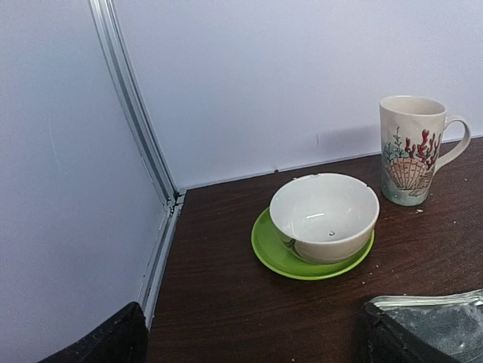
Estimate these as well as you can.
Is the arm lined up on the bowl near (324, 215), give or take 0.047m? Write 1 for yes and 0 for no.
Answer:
0
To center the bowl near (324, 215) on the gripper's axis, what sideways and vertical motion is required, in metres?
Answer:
right: 0.092; down: 0.069
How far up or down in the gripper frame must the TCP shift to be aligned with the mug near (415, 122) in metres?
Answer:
up: 0.056
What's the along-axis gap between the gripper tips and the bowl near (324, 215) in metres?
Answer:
0.202
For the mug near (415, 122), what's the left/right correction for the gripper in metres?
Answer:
right: 0.190
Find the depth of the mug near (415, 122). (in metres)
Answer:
0.242
